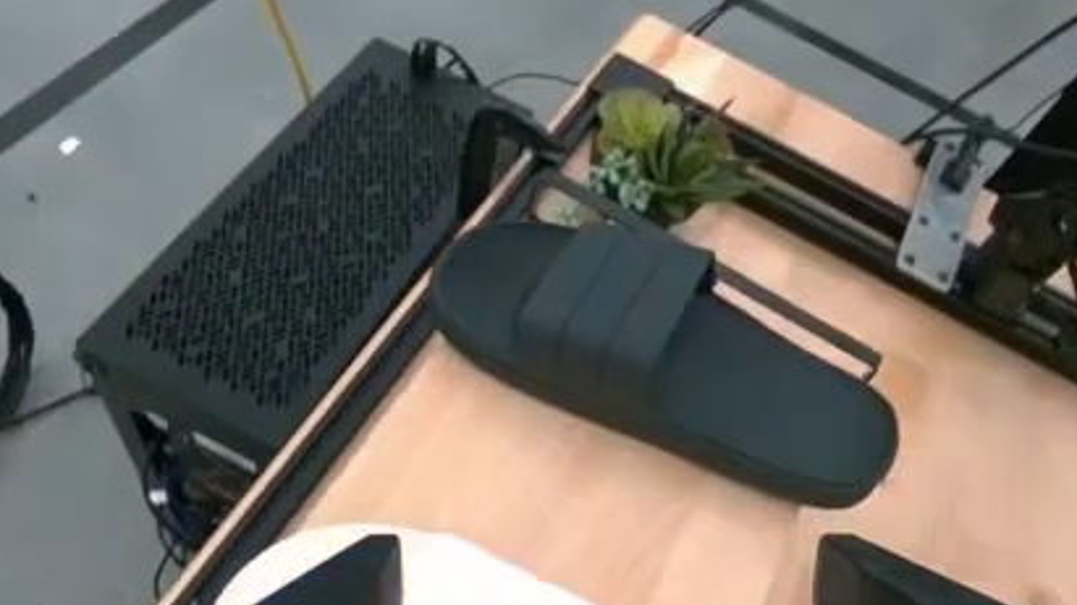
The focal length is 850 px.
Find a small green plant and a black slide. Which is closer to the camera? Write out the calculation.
Small green plant: pixel (669, 166), depth: about 61.4 cm
Black slide: pixel (585, 315), depth: about 38.3 cm
Compare the depths: 38.3 < 61.4
Closer to the camera: black slide
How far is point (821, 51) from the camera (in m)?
2.31
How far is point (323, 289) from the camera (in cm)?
92.7
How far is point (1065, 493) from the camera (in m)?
0.66
